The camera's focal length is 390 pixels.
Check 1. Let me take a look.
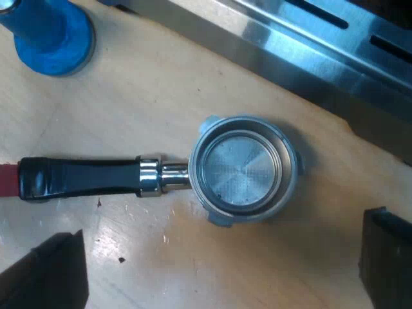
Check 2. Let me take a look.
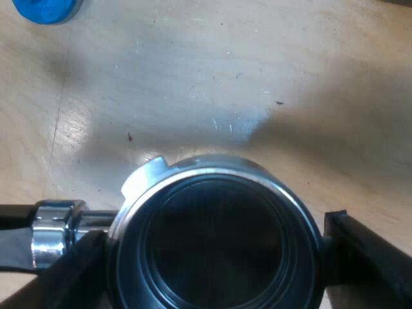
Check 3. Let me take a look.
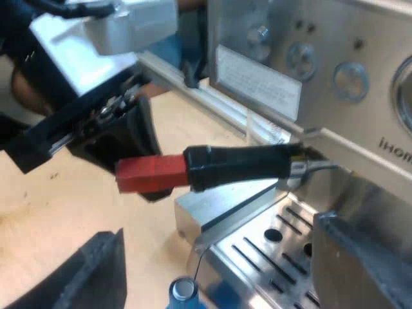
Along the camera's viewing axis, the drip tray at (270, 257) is 374 mm out.
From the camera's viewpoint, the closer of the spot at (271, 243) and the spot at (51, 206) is the spot at (271, 243).
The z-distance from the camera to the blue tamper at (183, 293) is 331 mm.
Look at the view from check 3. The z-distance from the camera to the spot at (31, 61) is 243 mm.
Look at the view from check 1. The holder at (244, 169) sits 231 mm from the camera.
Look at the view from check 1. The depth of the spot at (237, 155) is 231 mm.
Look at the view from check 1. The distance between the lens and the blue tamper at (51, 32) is 233 mm.
